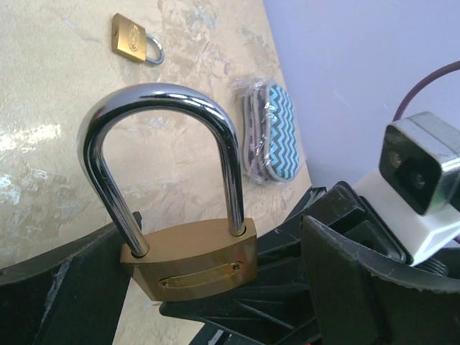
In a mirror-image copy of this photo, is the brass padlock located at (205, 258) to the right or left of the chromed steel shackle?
left
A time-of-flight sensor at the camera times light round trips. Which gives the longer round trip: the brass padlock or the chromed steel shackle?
the brass padlock
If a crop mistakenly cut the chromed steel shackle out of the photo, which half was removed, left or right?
left
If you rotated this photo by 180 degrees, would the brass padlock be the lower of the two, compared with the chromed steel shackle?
no
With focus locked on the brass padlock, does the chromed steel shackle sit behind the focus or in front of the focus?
in front of the focus
